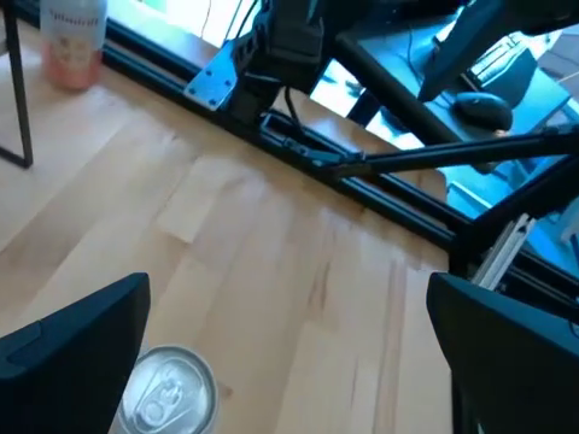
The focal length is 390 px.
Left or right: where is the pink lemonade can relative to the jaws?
left
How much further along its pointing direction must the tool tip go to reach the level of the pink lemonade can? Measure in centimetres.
35cm
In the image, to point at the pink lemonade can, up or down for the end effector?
up
